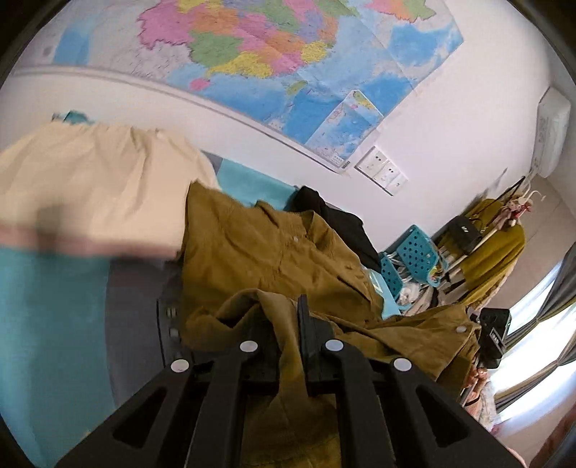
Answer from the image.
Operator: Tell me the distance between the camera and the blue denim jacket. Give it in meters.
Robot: not in frame
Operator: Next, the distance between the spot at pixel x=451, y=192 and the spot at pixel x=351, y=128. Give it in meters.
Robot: 0.712
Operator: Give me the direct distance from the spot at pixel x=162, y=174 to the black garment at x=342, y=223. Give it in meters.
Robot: 0.478
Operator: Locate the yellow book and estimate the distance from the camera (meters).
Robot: no yellow book in view
